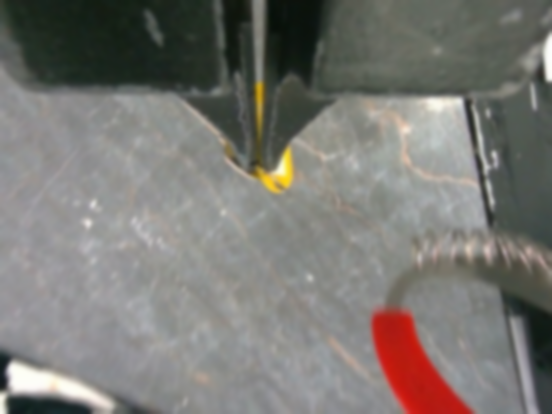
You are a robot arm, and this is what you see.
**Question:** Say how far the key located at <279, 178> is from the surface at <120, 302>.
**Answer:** 32.6 centimetres.

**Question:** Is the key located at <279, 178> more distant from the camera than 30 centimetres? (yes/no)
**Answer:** No.

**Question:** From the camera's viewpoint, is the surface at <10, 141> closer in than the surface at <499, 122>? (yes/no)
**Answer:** No.

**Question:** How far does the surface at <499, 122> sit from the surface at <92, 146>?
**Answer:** 33.2 centimetres.

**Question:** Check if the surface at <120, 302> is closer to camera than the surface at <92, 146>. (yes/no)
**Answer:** No.

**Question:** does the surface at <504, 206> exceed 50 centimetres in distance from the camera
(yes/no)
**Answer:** No.

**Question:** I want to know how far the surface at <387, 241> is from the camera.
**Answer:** 33.8 centimetres.

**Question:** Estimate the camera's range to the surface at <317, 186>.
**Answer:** 32.1 centimetres.

